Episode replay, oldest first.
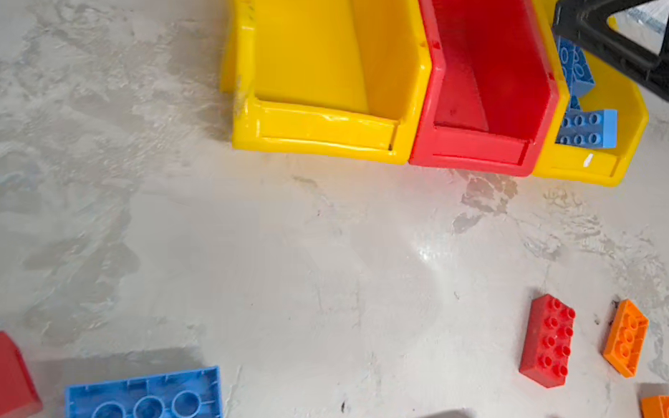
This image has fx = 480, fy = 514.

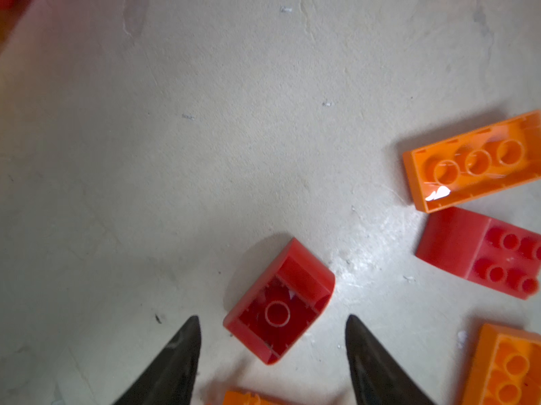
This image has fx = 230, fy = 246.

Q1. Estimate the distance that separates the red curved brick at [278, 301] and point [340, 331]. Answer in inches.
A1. 2.0

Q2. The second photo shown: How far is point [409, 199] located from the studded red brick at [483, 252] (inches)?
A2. 1.6

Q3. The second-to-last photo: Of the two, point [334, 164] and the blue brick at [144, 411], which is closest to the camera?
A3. blue brick at [144, 411]

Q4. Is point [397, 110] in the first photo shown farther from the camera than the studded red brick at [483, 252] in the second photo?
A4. yes

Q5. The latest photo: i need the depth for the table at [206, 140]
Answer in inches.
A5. 5.2

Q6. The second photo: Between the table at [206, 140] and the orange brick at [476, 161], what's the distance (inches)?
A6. 5.8

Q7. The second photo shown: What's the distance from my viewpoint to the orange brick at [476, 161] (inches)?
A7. 4.6

